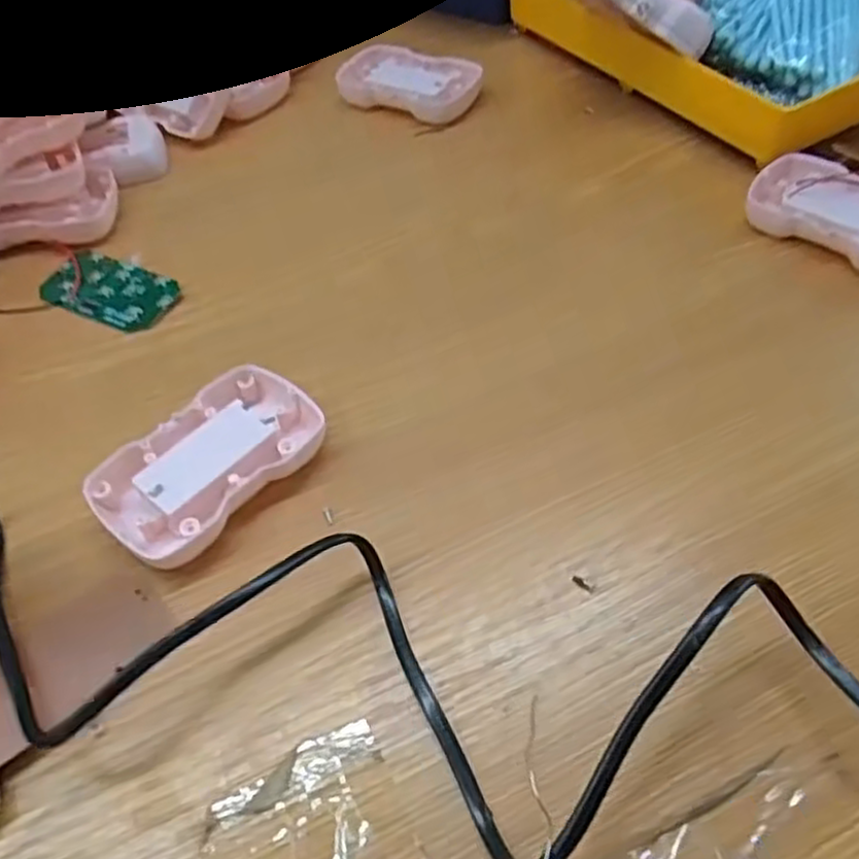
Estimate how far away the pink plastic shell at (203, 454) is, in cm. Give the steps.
Endpoints: (117, 539), (299, 387)
True span ≈ 9.5 cm
Apparent span = √((299 - 117)² + (539 - 387)²) = 237 px
Focal length ≈ 740 px
Depth = focal length × true span / apparent span = 740 × 9.5 / 237 = 29.7 cm
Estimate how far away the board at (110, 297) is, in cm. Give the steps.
Endpoints: (53, 272), (167, 313)
True span ≈ 6.2 cm
Apparent span = √((167 - 53)² + (313 - 272)²) = 121 px
Depth = focal length × true span / apparent span = 740 × 6.2 / 121 = 37.9 cm
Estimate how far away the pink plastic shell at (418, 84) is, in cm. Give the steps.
Endpoints: (337, 70), (476, 97)
True span ≈ 9.2 cm
Apparent span = √((476 - 337)² + (97 - 70)²) = 142 px
Depth = focal length × true span / apparent span = 740 × 9.2 / 142 = 47.9 cm
